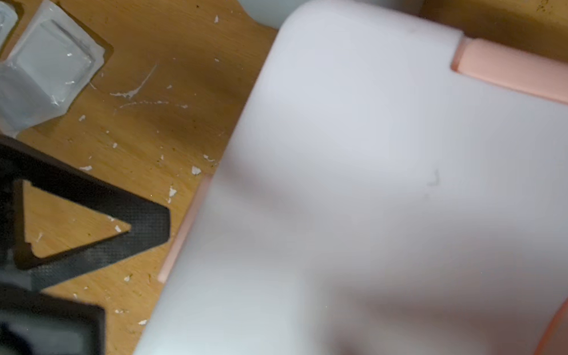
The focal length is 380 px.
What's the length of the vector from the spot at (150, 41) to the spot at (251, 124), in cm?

about 26.2 cm

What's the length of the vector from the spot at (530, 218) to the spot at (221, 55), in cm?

about 29.0 cm

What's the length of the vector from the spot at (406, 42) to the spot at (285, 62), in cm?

about 5.1 cm

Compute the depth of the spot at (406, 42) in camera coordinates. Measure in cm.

about 14.6 cm

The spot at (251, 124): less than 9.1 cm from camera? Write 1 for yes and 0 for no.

0

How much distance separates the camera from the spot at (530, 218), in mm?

about 117 mm

